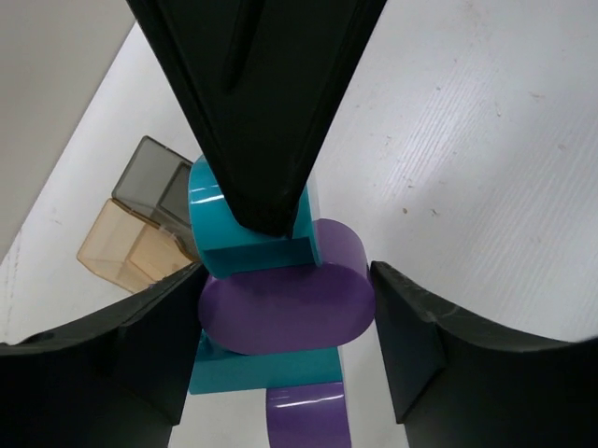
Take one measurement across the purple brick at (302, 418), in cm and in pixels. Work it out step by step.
Actual size ≈ 3.1 cm
Endpoints: (266, 422), (346, 414)
Apparent size = √((346 − 266)² + (422 − 414)²) = 80 px
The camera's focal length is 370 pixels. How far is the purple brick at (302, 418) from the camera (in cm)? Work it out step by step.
Distance from the camera = focal length × actual size / apparent size = 370 × 3.1 / 80 = 14.3 cm
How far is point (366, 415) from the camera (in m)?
0.331
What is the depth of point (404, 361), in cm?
10.5
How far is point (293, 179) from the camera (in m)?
0.083
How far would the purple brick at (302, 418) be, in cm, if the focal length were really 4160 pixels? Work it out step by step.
Distance from the camera = focal length × actual size / apparent size = 4160 × 3.1 / 80 = 161.2 cm
